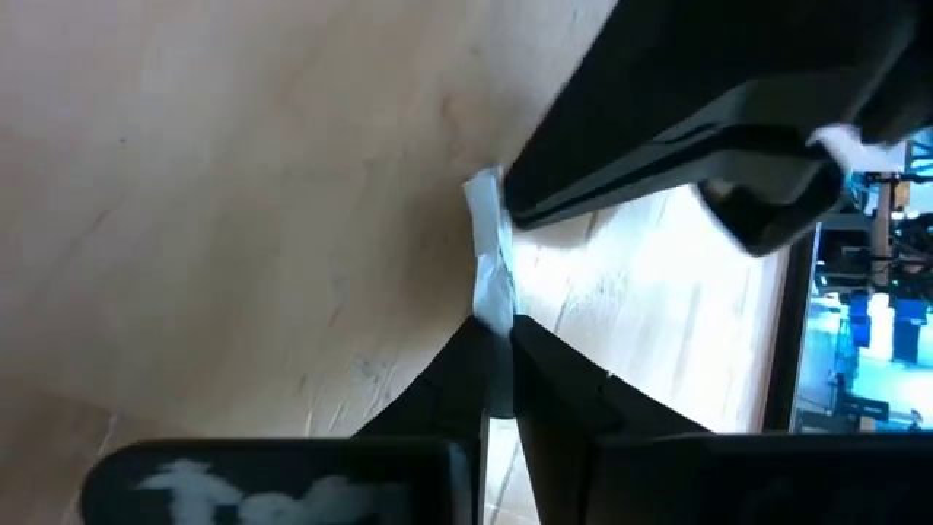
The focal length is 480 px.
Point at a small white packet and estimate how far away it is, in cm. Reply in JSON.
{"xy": [493, 290], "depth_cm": 10.7}
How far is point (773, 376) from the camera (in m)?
0.43
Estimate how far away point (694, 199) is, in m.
0.26
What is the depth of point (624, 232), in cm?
19.3
